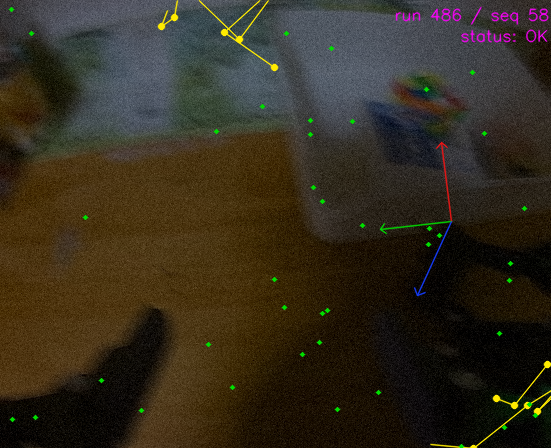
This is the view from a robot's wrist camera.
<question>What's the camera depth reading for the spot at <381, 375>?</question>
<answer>Roughly 231 mm</answer>
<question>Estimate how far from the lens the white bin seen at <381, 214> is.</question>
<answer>Roughly 235 mm</answer>
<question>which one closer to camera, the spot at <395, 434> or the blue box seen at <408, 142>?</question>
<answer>The spot at <395, 434></answer>
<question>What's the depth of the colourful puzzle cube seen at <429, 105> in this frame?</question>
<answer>Roughly 289 mm</answer>
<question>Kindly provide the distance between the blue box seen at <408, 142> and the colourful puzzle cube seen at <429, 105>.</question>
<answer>Roughly 69 mm</answer>
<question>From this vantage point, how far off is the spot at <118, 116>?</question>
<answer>Roughly 352 mm</answer>
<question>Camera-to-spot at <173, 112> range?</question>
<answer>Roughly 353 mm</answer>
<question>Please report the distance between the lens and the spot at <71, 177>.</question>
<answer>Roughly 313 mm</answer>
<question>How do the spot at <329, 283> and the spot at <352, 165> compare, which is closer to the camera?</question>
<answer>The spot at <329, 283></answer>
